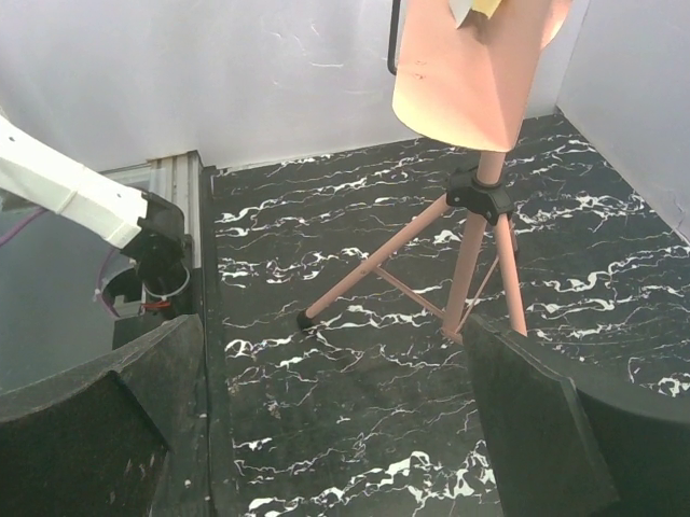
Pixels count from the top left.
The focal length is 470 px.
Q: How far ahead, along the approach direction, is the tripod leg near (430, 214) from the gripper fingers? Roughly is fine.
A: 9 in more.
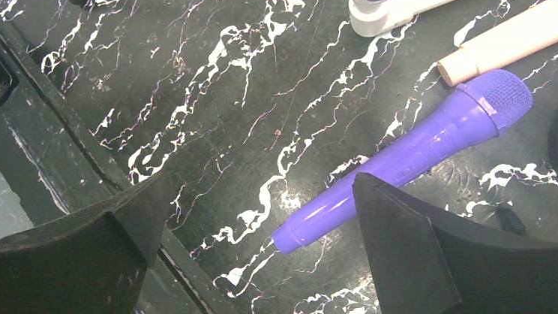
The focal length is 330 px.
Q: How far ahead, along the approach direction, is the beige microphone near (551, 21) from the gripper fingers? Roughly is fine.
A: 5 in more.
